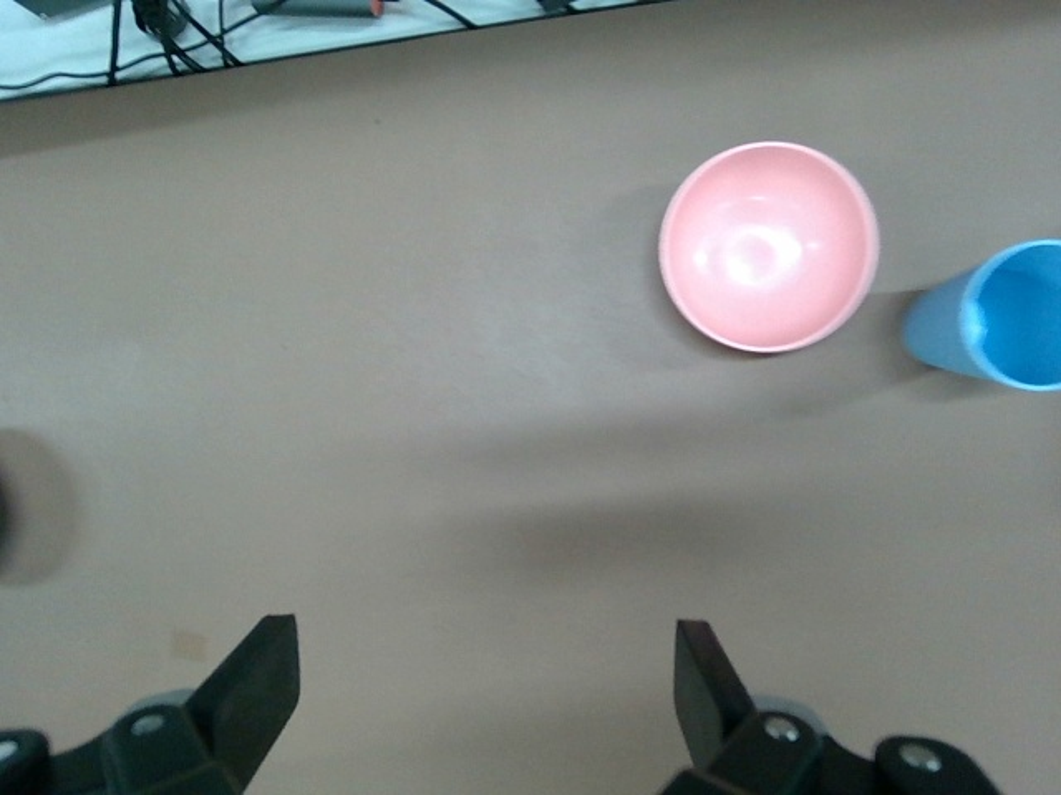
Q1. How much is the width of the pink bowl at <768, 239>? Roughly is fine.
A1. 14 centimeters

